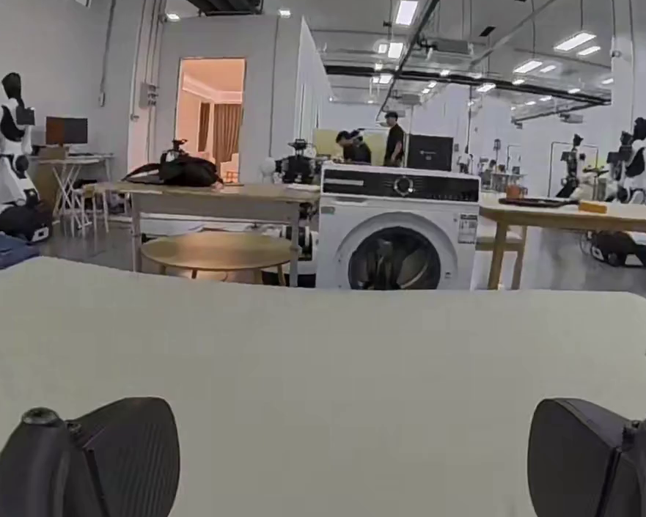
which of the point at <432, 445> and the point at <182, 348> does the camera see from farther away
The point at <182, 348>.
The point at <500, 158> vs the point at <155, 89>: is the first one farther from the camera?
Yes.
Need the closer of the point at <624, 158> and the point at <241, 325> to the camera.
The point at <241, 325>.
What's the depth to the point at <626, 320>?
31.2 inches.
